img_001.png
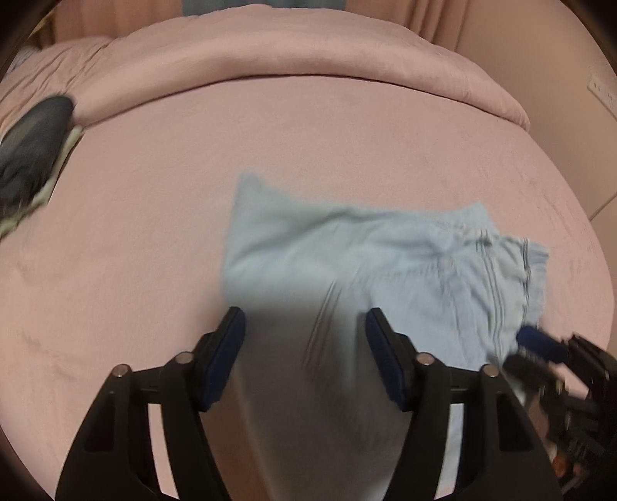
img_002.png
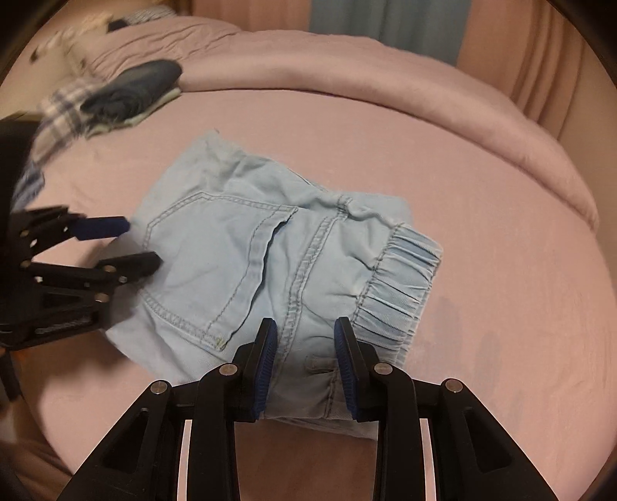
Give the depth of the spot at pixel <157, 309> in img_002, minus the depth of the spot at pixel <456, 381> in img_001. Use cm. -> 6.3cm.
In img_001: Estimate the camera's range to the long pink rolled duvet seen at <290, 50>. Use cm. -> ~21.5cm.
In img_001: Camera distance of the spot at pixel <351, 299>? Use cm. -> ~12.5cm.
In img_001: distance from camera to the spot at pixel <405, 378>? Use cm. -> ~6.5cm.
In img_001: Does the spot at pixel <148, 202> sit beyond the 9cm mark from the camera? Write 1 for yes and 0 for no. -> 1
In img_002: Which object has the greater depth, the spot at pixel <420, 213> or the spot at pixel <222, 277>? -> The spot at pixel <420, 213>.
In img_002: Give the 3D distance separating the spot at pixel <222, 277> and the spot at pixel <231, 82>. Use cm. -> ~47.0cm.
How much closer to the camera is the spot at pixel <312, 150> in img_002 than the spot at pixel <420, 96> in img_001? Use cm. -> 5.2cm.
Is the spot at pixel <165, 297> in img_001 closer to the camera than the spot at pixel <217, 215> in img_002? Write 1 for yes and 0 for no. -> 1
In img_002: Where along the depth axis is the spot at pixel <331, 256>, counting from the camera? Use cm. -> ~12.5cm.
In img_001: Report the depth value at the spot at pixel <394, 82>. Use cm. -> ~27.0cm.
